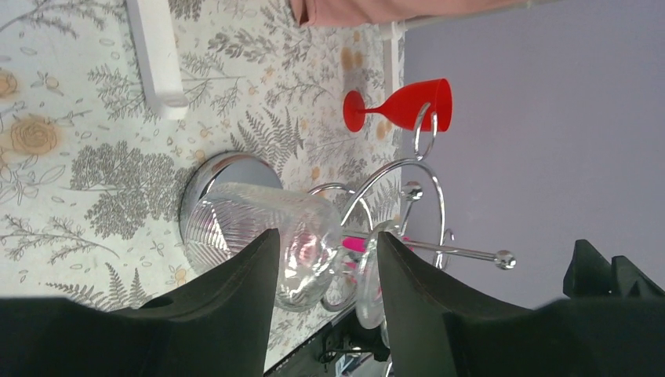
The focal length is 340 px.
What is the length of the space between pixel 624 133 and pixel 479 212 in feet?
1.035

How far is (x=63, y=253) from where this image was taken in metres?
0.276

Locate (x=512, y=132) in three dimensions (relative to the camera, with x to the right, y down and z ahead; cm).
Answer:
(39.8, -13.3, 74.7)

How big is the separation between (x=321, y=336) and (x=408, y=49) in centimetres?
69.3

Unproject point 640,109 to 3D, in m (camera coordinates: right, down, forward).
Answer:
(0.571, -0.154, 0.622)

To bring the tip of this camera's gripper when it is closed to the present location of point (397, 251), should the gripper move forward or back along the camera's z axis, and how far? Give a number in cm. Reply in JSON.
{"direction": "back", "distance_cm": 3.8}

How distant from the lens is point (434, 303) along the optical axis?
0.071 m

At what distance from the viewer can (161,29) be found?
0.303 meters

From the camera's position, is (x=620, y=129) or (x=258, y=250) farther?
(x=620, y=129)

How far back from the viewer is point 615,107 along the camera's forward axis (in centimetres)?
64.1

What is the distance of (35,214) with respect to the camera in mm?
259

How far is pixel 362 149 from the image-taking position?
66.1 centimetres

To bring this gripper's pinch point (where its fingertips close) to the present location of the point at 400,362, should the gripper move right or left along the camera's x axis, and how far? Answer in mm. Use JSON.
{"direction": "right", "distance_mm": 21}

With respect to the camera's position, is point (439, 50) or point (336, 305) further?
point (439, 50)

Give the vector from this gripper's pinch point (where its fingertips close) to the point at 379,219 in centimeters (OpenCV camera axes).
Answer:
(10.3, 4.3, 60.6)

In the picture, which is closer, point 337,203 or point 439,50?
point 337,203

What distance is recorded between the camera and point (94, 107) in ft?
0.930

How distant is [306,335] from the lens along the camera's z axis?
570mm

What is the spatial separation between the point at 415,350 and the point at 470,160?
31.48 inches

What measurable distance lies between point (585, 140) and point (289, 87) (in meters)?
0.608

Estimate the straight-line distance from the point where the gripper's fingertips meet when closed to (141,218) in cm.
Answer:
25.5

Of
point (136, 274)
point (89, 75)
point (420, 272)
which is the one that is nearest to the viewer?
point (420, 272)

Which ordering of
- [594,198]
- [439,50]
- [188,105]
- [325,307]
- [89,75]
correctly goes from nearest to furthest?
[89,75] → [188,105] → [325,307] → [594,198] → [439,50]

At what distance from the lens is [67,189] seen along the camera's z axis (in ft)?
0.897

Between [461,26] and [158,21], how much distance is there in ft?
2.253

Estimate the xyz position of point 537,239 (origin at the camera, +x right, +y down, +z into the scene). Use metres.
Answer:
(0.460, 0.108, 0.756)

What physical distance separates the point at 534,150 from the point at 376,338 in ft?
1.711
